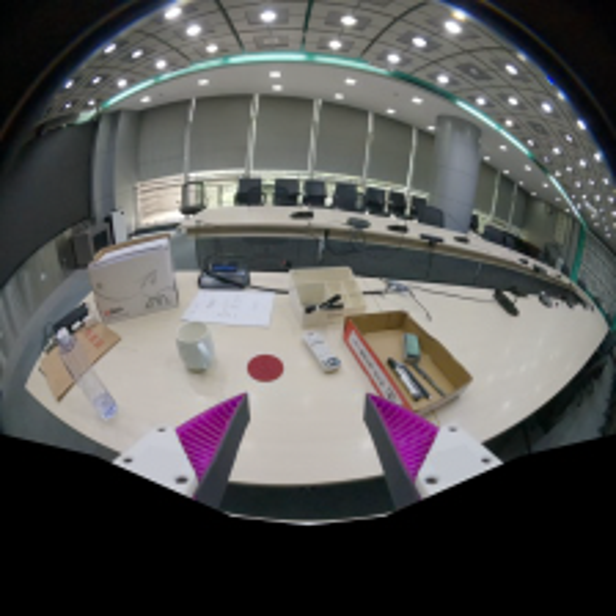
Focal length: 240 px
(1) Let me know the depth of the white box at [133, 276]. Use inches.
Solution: about 24.0 in
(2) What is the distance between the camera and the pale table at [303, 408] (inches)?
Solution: about 19.2 in
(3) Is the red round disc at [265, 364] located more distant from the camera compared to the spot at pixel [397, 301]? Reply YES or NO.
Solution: NO
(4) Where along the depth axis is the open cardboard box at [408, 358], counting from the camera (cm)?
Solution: about 62.2 cm
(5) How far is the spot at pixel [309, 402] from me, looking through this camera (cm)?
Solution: about 50.0 cm
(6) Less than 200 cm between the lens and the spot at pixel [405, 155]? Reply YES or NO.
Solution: NO
